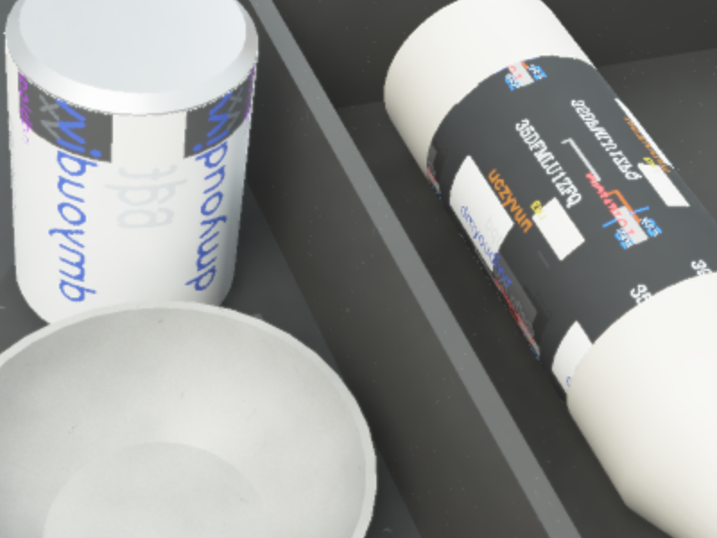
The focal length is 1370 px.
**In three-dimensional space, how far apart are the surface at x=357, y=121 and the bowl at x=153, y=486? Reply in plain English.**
Between the surface at x=357, y=121 and the bowl at x=153, y=486, the distance is 19.3 centimeters.

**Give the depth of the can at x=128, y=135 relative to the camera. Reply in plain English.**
The can at x=128, y=135 appears at a camera distance of 39.9 centimeters.

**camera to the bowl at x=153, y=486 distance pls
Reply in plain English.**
The range from the camera to the bowl at x=153, y=486 is 43.1 centimeters.

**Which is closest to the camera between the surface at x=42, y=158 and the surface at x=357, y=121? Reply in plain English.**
Of the surface at x=42, y=158 and the surface at x=357, y=121, the camera is closer to the surface at x=42, y=158.

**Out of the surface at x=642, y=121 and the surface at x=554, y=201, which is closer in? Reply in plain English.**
Between the surface at x=642, y=121 and the surface at x=554, y=201, the one more in the foreground is the surface at x=554, y=201.

